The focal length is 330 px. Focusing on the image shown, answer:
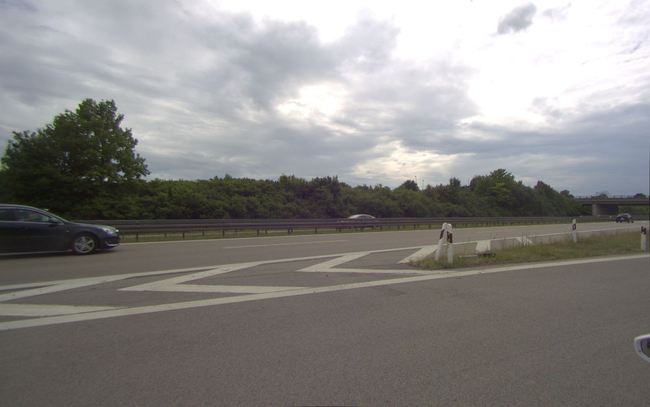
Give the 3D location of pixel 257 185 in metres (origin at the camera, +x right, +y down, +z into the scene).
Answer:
(-8.93, -2.50, 42.48)

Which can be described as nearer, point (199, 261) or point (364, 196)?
point (199, 261)

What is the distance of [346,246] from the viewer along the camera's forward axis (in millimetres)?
12252

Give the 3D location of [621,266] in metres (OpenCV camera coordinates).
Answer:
(7.58, 1.50, 8.59)

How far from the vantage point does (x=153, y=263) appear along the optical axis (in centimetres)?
832

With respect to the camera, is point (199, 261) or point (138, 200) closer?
point (199, 261)

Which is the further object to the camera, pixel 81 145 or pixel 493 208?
pixel 493 208

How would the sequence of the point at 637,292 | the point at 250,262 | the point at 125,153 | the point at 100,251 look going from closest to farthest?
the point at 637,292, the point at 250,262, the point at 100,251, the point at 125,153

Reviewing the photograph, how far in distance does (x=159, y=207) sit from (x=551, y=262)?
32.2 m

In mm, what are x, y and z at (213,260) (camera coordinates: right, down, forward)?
(-2939, 1360, 8591)

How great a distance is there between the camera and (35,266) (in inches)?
303

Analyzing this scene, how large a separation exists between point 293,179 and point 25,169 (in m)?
28.0

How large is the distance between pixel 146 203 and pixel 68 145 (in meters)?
7.89

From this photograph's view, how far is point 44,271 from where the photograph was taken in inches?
278

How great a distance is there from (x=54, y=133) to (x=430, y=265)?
3460 centimetres

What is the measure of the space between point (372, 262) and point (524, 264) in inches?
156

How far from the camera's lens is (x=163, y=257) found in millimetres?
9131

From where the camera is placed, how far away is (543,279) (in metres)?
7.04

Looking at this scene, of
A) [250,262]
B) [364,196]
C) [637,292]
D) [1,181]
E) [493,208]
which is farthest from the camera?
[493,208]

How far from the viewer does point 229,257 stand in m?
9.10

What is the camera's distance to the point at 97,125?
30611mm

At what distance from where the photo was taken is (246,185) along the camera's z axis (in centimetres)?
4176

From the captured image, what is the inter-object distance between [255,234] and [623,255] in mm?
14780
